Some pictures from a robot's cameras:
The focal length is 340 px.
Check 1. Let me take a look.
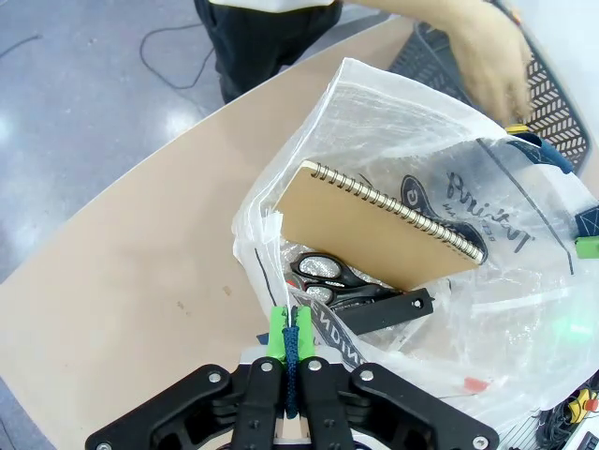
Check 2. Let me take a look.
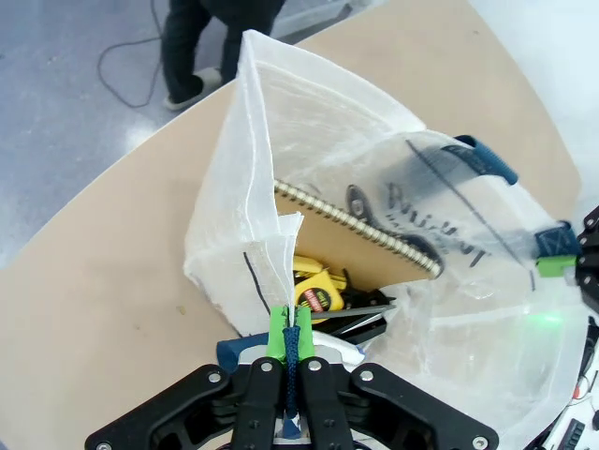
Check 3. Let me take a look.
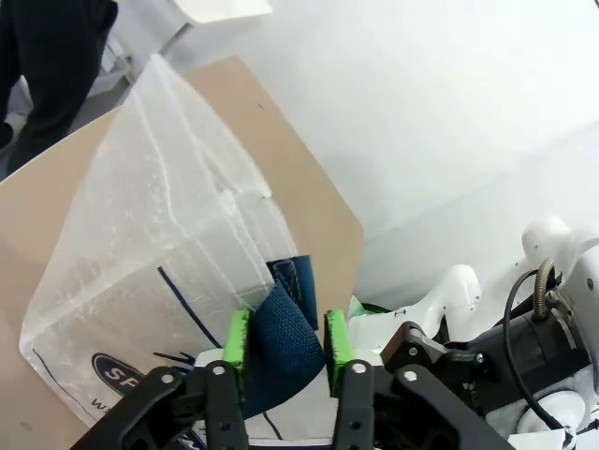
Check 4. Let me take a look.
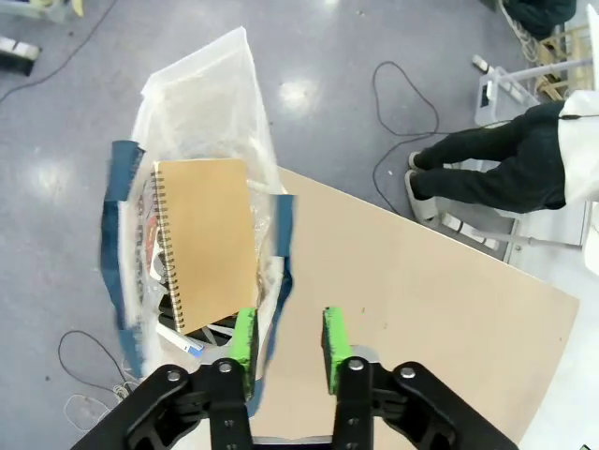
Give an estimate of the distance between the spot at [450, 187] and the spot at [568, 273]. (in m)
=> 1.03 metres
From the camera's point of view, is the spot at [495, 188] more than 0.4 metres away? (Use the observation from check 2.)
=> no
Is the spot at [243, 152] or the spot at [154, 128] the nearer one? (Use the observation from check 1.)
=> the spot at [243, 152]
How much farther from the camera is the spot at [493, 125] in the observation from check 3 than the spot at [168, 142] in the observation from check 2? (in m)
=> 0.86 metres
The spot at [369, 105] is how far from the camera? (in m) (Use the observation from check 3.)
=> 1.39 metres
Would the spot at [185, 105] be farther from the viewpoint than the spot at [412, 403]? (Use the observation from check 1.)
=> yes
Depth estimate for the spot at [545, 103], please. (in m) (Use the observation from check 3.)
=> 1.10 metres
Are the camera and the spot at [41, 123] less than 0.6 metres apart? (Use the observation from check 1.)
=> no
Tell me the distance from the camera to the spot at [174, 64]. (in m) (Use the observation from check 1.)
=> 1.24 metres
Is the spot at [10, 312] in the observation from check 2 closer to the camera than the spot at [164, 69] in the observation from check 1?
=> yes
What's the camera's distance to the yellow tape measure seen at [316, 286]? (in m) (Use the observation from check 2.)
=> 0.34 metres
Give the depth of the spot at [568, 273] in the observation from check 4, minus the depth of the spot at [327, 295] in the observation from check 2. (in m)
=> 1.11 metres
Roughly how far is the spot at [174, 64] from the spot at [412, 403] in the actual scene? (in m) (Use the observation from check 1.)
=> 1.49 metres
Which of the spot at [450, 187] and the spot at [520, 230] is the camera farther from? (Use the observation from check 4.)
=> the spot at [520, 230]
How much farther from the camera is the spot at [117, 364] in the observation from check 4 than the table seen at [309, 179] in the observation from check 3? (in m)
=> 0.41 metres
